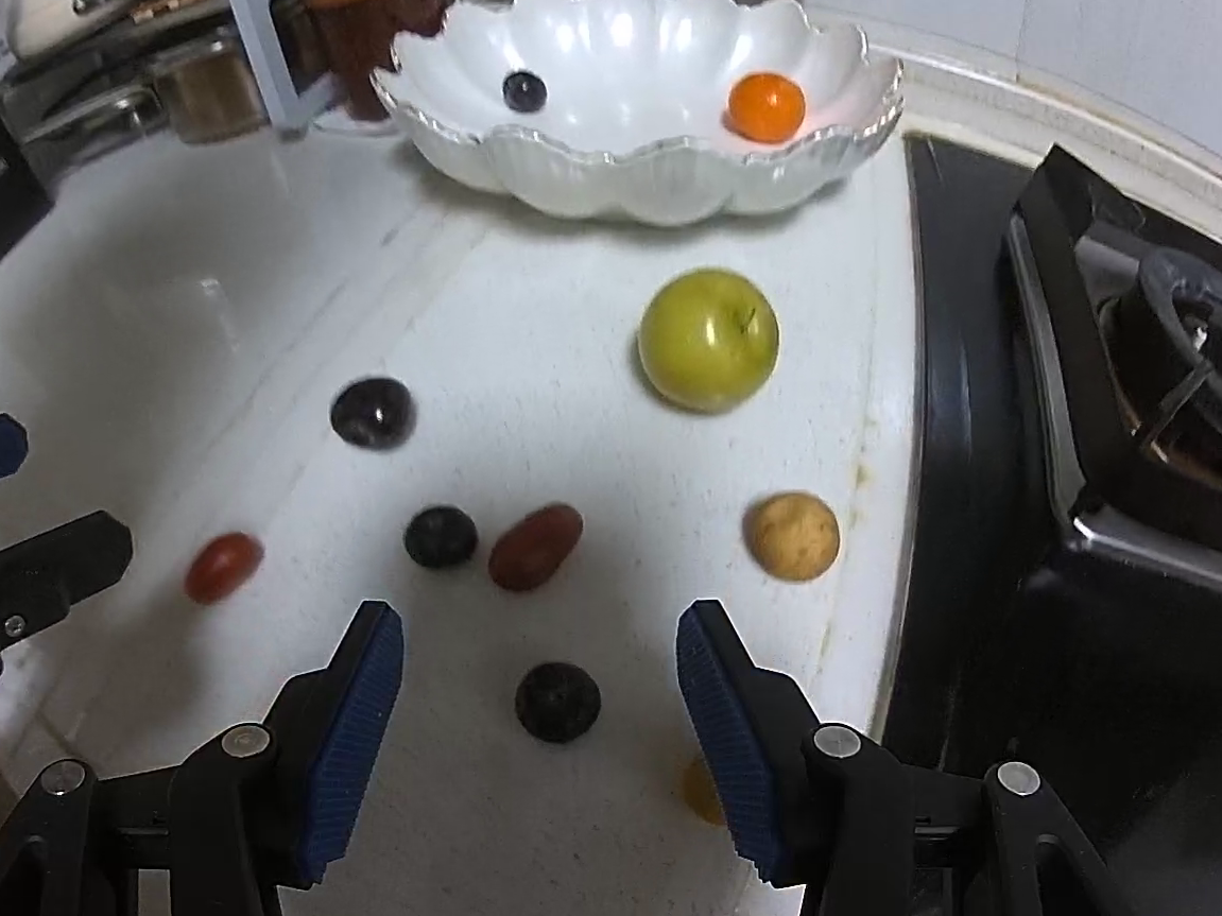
Q: Answer with the object that is smaller in real life, the green apple or the dark round fruit seen at (556, 702).
A: dark round fruit
Q: the spot where the green apple seen at (709, 328) is: what camera-relative move (left/right, up/down, forward/back) gets the dark round fruit seen at (556, 702) there? Measure in cm. Round it. Count right and up and forward as positive.
A: (5, 10, 4)
